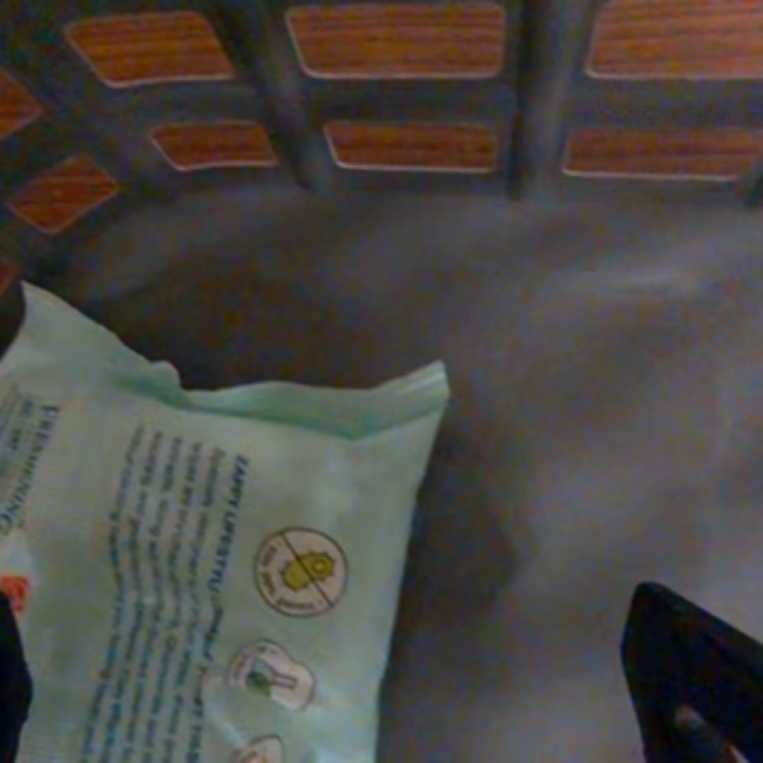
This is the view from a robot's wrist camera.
A person stands in front of the camera, facing it. Which of their hands, right or left, is farther from the pale green wipes pack? -> Left
Splitting the image down the middle and listing items per half, on which half's list, right or left, does the pale green wipes pack appear? -> Left
Should a rope on the dark basket at (664, 338) be pulled rightwards to centre it in the frame? -> No
